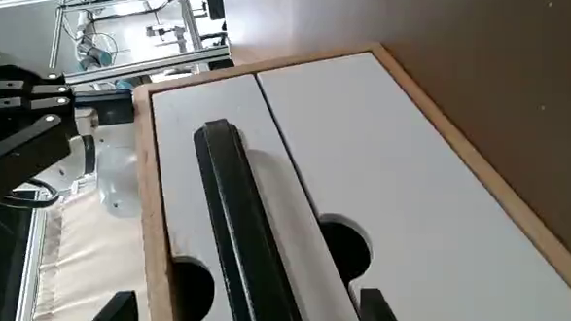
Prompt: How far do I need to slide sideways to line up with the wooden box at (160, 246)?
Response: From here, 2 inches to the left.

Prompt: Are my finger tips less than 1.5 inches off from the white-fronted drawer at (192, 206)? (Y/N)
Response: N

